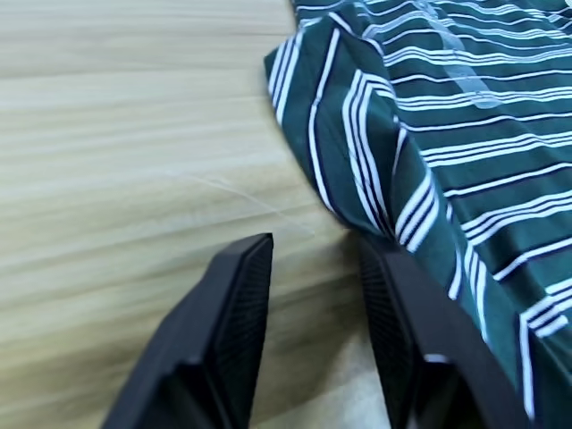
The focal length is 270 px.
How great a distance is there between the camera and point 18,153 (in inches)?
4.09

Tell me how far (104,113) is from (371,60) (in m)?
0.129

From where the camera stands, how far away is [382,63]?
0.461 feet

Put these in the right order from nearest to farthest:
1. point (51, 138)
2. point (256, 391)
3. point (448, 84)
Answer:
1. point (256, 391)
2. point (51, 138)
3. point (448, 84)

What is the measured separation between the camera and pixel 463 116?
0.148 meters

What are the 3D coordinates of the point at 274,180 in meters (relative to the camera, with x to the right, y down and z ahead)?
(-0.008, -0.021, 0.119)

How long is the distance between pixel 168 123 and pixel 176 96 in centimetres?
1.8

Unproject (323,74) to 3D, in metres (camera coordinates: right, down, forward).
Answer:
(0.015, -0.077, 0.137)

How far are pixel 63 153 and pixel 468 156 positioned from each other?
0.180m

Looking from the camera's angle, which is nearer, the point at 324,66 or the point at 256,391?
the point at 256,391

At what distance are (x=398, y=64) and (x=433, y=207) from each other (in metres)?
0.104

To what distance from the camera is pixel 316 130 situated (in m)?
0.127

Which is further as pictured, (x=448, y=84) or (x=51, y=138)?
(x=448, y=84)

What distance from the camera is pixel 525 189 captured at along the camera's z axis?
130mm

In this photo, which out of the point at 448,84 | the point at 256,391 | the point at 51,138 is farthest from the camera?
the point at 448,84

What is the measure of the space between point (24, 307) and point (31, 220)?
0.103ft

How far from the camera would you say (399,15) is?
0.578 feet

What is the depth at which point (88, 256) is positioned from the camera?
9.2 centimetres

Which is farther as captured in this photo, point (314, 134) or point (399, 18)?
point (399, 18)

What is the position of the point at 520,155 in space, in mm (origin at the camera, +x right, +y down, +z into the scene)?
(118, -37, 141)

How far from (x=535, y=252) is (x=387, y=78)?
0.340 ft

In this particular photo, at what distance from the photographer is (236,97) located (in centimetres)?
13.7

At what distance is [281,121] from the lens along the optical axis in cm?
13.2
